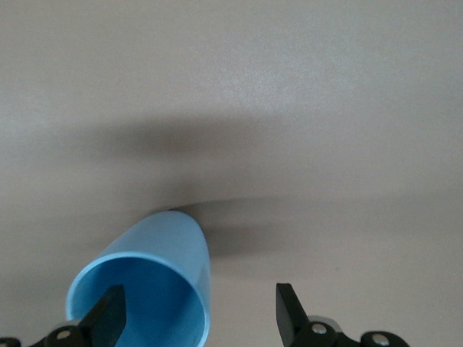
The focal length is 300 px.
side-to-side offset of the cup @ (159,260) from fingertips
left: 20 millimetres
